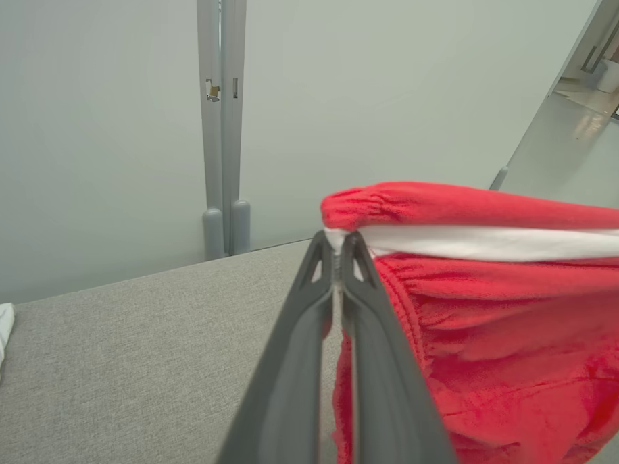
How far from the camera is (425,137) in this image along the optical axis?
858 mm

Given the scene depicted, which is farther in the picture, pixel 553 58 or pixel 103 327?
pixel 553 58

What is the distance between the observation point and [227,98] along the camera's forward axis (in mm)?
575

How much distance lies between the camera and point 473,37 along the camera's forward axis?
709mm

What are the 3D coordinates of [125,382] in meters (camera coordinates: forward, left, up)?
(0.291, 0.159, -0.130)

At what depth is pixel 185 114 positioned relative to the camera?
55.3 cm

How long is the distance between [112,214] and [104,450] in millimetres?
458

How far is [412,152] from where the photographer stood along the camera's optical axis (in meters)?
0.874

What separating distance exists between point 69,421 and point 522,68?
1.133 m

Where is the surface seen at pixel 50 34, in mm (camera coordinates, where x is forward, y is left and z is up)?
(412, 332, 254)

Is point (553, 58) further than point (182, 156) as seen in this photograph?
Yes

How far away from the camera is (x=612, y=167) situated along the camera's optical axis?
92.62 inches

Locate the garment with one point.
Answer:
[502, 313]

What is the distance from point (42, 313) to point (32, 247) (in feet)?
1.067

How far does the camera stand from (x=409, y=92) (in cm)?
73.8

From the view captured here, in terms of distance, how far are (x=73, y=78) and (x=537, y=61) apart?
3.522ft

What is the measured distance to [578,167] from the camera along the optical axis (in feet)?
7.479

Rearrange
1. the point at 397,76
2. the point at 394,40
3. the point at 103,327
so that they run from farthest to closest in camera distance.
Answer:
the point at 397,76 > the point at 394,40 > the point at 103,327

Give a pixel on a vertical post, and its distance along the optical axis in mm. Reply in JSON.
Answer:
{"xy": [228, 117], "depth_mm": 599}
